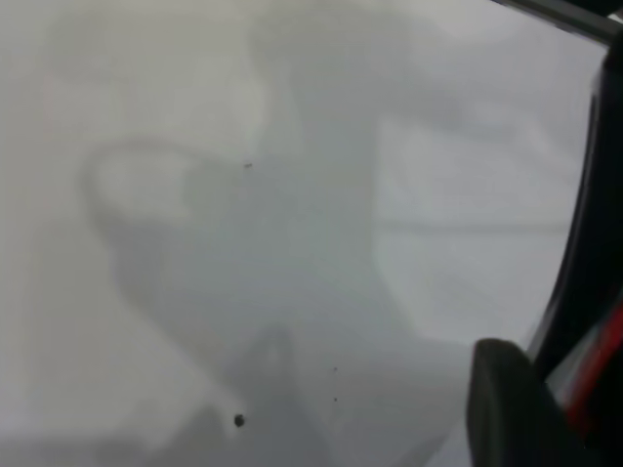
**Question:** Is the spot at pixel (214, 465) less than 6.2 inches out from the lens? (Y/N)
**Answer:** N

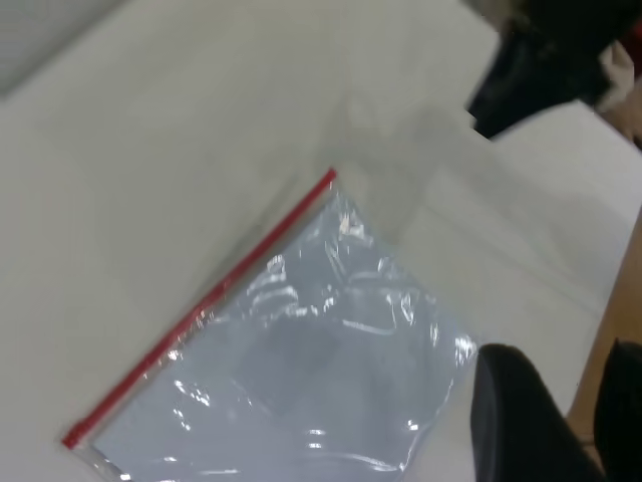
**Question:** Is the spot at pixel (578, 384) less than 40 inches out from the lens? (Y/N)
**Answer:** Y

